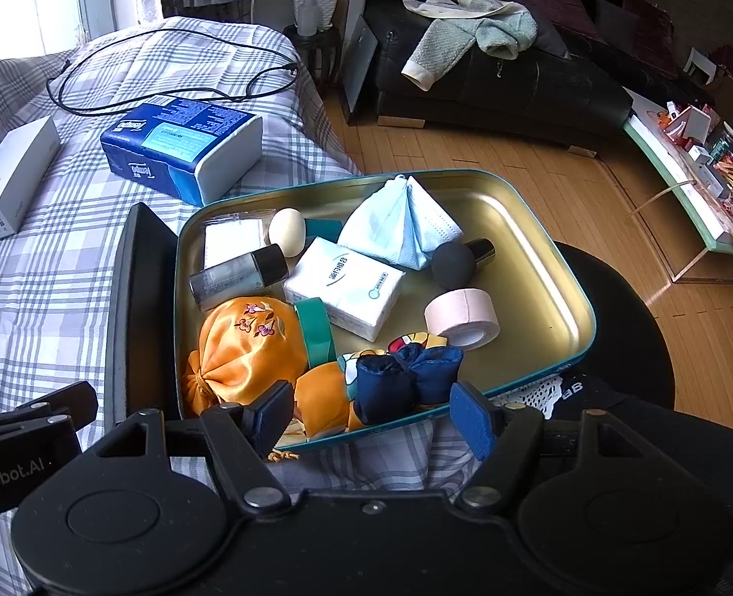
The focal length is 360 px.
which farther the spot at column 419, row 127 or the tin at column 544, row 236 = the spot at column 419, row 127
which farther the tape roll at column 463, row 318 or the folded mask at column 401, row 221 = the folded mask
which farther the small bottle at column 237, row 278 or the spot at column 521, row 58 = the spot at column 521, row 58
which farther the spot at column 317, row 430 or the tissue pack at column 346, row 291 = the tissue pack at column 346, row 291
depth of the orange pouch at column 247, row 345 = 21 centimeters
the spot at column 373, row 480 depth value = 23 centimeters
